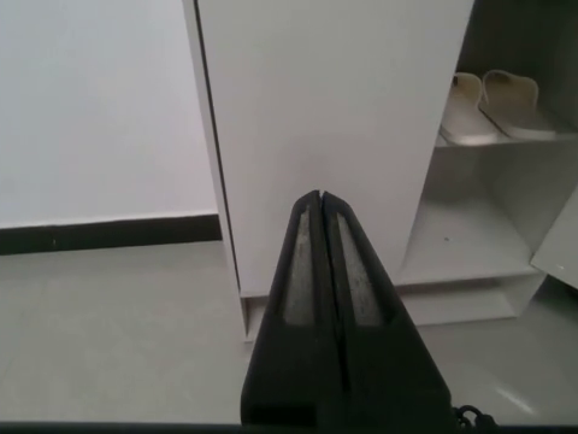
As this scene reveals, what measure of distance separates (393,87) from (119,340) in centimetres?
59.3

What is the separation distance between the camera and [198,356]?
652mm

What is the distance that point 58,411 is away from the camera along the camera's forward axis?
588 millimetres

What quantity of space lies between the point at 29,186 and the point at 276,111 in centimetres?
57.8

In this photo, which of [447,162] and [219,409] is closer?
[219,409]

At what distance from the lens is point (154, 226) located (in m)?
0.796

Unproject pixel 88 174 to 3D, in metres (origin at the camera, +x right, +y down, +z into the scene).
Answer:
(-0.363, -0.077, 0.714)

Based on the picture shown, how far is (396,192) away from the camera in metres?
0.465

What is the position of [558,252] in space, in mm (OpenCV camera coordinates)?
(389, 52, 568)

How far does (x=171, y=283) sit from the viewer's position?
757 mm

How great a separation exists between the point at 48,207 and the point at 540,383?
91.3 centimetres

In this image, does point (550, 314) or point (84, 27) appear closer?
point (84, 27)

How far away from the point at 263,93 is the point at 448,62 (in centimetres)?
17.4

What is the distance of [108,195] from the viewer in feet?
2.460

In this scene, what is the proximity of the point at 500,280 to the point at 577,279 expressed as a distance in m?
0.153

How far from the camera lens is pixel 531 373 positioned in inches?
24.91

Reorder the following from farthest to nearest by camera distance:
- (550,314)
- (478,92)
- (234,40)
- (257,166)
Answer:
(550,314) > (478,92) > (257,166) > (234,40)

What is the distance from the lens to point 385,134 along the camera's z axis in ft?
1.346

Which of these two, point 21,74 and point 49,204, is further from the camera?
point 49,204

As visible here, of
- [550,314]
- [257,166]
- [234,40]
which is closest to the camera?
[234,40]

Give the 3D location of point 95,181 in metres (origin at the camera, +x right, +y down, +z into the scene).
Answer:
(-0.356, -0.065, 0.725)

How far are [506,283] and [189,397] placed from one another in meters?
0.572

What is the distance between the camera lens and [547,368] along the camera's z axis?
638 mm
